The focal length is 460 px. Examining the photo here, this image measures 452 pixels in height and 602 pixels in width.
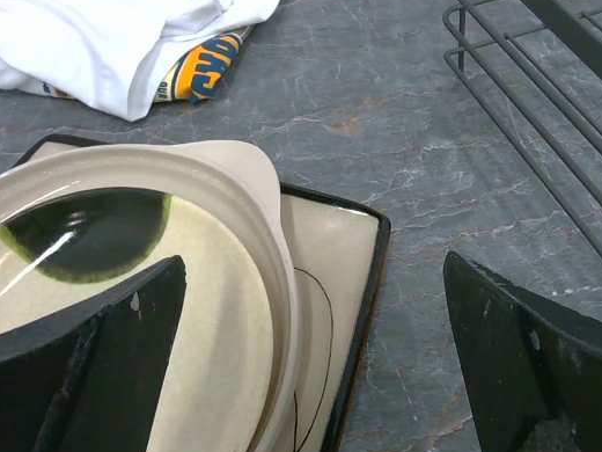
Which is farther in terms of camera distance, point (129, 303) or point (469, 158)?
point (469, 158)

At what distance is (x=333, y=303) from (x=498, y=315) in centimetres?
10.6

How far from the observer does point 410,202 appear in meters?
0.249

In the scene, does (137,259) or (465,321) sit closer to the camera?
(465,321)

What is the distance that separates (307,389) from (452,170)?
14.8 centimetres

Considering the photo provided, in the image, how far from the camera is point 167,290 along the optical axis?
136 mm

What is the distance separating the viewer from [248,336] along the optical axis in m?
0.181

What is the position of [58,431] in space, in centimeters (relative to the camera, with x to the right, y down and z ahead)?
(-4.2, 3.6, 8.1)

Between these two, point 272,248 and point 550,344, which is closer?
point 550,344

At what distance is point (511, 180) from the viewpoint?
0.252 metres

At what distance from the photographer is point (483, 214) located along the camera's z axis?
0.792ft

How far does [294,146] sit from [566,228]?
15.8 centimetres

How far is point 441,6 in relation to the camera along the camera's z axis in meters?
0.336

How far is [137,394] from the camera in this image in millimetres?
114

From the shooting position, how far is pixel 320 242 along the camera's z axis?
0.724ft

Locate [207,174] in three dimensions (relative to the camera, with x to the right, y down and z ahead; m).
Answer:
(-0.045, -0.025, 0.221)

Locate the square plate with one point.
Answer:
(343,267)

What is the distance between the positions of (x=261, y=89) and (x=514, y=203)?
0.174 m
